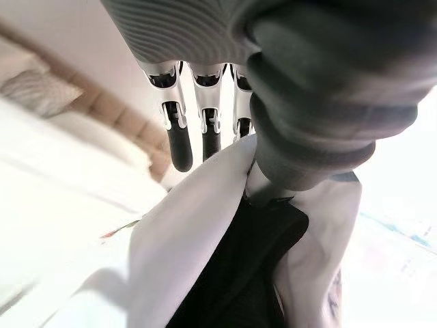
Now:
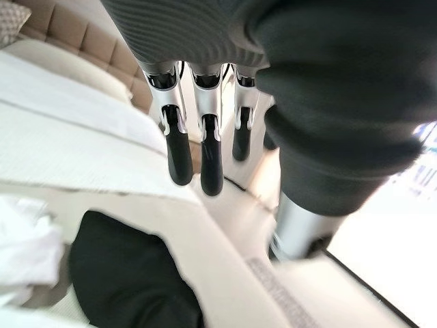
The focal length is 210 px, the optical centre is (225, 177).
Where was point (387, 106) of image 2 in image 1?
on the gripper
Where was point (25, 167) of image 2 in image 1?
[37, 250]
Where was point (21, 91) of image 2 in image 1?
[55, 164]
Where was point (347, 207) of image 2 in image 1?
on the gripper
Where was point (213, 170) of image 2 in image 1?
moved
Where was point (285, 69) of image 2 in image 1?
on the gripper
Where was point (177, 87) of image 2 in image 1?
on the gripper
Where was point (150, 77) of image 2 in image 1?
on the gripper
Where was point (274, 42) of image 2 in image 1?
on the gripper
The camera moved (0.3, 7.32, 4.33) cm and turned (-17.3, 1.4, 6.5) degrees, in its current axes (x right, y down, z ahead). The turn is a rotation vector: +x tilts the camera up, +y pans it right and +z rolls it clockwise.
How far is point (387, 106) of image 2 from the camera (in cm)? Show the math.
Match in image 1: it moves with the camera, so can't triangulate
Depth by eye ≈ 4.8 cm
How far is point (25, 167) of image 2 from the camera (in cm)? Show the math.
Match in image 1: (37, 250)
Lens distortion: small
With the camera's turn undone = (37, 250) rotated by (17.3, -1.4, -6.5) degrees = (47, 204)
Parallax in y = 204 - 167 = 37 px
Pixels from centre = 204 - 177 = 27 px
Depth = (focal length × move down - pixels from centre × move ahead) / parallax = (210 × 7.32 - 27 × 4.33) / 37 = (1537.2 - 116.91) / 37 = 1420.29 / 37 = 38.4 cm
